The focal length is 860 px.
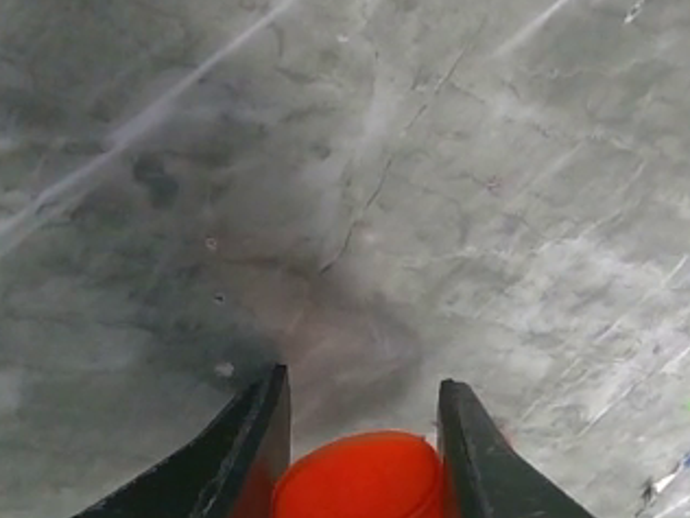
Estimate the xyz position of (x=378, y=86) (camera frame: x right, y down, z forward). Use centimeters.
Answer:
(0.5, -2.5, 12.6)

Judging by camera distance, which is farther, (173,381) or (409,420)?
(409,420)

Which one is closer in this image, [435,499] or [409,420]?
[435,499]

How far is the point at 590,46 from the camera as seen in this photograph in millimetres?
137

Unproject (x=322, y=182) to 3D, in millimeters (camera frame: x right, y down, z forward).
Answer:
(-3, -12, 132)

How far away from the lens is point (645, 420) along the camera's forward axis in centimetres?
21.1

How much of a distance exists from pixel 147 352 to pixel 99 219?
26 millimetres

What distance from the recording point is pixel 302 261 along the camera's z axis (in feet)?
0.46

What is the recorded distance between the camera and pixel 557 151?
14.7 centimetres

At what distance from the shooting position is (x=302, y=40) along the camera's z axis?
0.12 metres

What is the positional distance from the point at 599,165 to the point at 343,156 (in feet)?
0.17

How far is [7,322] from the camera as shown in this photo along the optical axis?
125 mm

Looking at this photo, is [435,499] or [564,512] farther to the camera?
[435,499]

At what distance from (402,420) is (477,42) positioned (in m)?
0.08

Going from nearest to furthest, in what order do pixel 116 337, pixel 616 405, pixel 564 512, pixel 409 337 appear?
pixel 564 512 → pixel 116 337 → pixel 409 337 → pixel 616 405

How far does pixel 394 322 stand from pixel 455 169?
0.03 metres

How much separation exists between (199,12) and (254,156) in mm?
23

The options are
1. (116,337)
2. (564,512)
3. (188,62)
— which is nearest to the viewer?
(564,512)

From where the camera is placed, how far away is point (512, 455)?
103 millimetres

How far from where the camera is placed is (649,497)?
236 millimetres

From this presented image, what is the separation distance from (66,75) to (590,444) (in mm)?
153

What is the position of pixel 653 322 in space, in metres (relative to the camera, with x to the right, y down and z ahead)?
(0.070, 0.014, 0.188)

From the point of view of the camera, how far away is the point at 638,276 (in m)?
0.18
